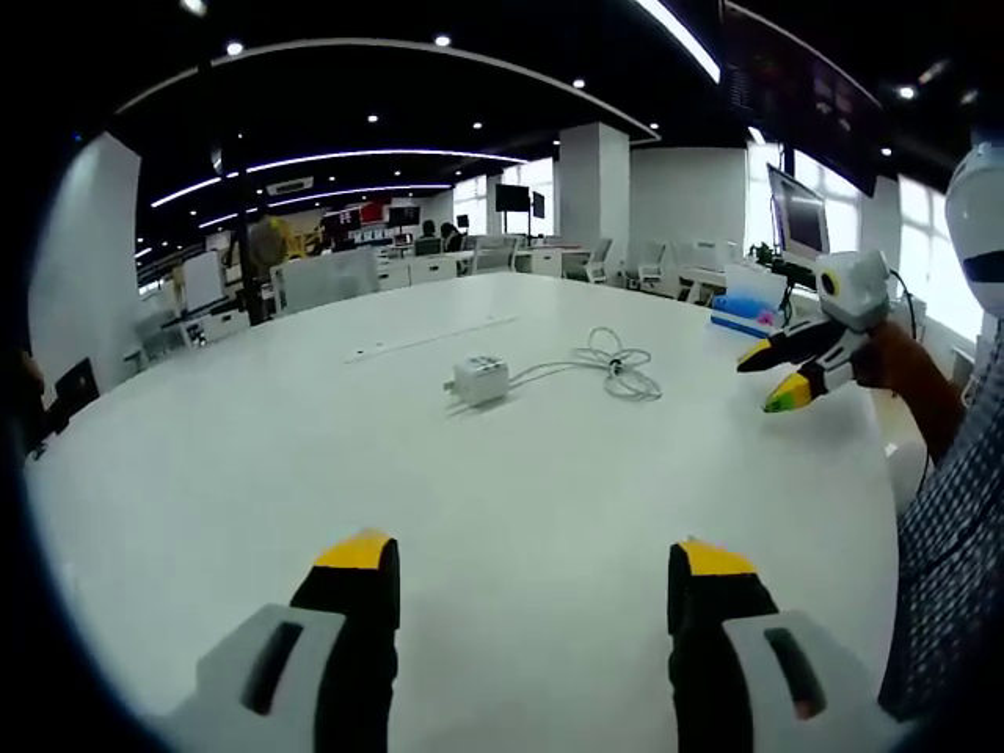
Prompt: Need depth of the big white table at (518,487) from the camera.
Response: 8.2 in

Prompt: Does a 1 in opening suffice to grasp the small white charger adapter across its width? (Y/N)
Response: N

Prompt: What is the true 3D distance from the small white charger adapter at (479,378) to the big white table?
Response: 4.6 in

